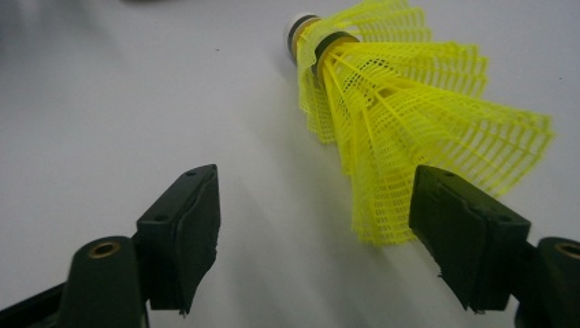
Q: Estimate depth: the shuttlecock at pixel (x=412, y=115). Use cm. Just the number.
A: 9.2
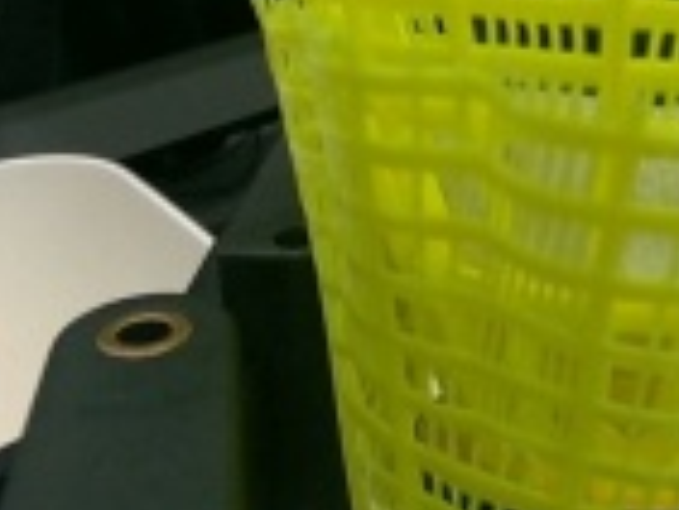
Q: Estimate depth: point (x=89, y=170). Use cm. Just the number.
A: 29.7
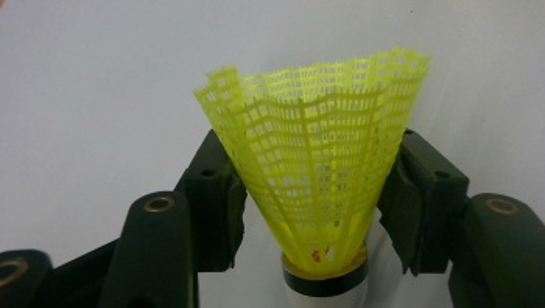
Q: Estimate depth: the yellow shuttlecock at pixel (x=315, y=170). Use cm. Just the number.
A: 7.7
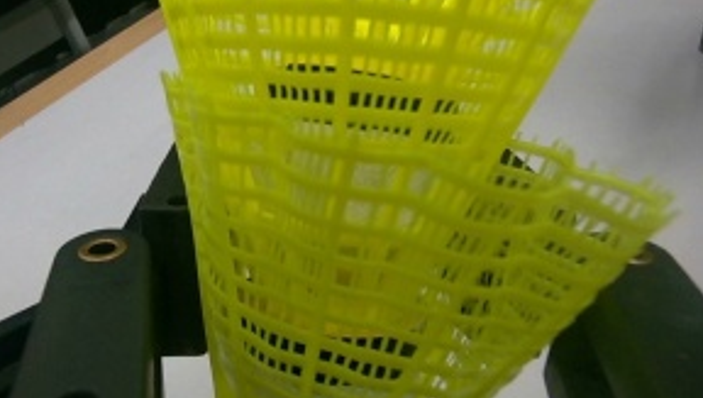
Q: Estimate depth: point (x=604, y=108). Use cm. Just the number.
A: 30.0
